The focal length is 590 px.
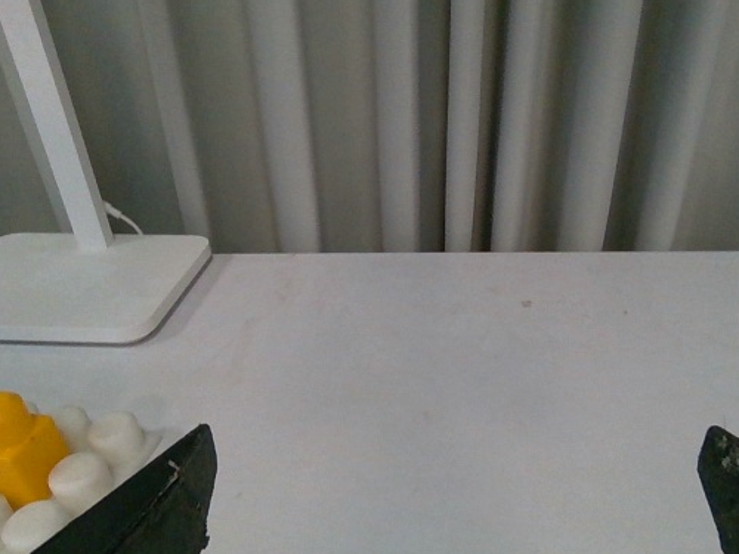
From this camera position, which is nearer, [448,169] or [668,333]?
[668,333]

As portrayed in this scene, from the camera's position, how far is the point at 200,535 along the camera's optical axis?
92 mm

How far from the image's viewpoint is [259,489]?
31.5cm

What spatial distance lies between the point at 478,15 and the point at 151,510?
0.48 m

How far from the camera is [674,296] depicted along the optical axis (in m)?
0.48

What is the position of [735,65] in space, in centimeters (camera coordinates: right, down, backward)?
(31.7, -18.4, -50.1)

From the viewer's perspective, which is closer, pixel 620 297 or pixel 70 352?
pixel 70 352

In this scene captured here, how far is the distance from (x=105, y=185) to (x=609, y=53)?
0.48m

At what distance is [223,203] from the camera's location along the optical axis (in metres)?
0.61

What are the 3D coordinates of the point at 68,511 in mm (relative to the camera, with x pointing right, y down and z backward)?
(-142, 111, -277)

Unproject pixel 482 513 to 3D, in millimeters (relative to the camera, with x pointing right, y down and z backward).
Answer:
(58, 122, -295)

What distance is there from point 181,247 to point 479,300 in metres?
0.27

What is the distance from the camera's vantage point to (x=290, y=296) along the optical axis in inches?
19.57

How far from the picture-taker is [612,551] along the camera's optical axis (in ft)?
0.89

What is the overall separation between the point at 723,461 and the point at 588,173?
1.566 feet

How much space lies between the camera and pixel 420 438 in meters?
0.34

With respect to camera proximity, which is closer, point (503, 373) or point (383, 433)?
point (383, 433)

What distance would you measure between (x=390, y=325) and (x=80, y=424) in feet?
0.73

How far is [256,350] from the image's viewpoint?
1.407 ft

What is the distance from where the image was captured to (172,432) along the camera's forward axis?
0.36 metres

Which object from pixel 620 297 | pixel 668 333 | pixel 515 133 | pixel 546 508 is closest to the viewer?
pixel 546 508

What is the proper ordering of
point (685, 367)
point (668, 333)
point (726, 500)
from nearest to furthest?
point (726, 500), point (685, 367), point (668, 333)

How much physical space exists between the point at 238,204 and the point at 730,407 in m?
0.47
